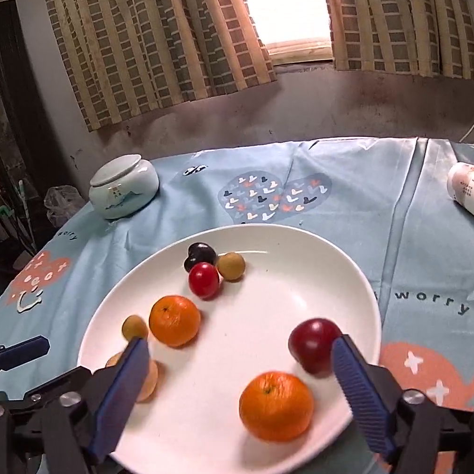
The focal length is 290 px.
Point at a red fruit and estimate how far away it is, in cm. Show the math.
Location: (310, 342)
Edges: (306, 371), (320, 318)
Apparent span = sqrt((320 - 306)**2 + (371 - 318)**2) = 55 px
Actual span ~ 3.6 cm
Depth = focal length * actual span / apparent span = 290 * 3.6 / 55 = 19.0 cm
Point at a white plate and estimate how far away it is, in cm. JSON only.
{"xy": [187, 439], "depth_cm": 17.7}
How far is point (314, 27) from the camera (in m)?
0.668
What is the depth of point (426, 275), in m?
0.231
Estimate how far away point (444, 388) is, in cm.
15.4
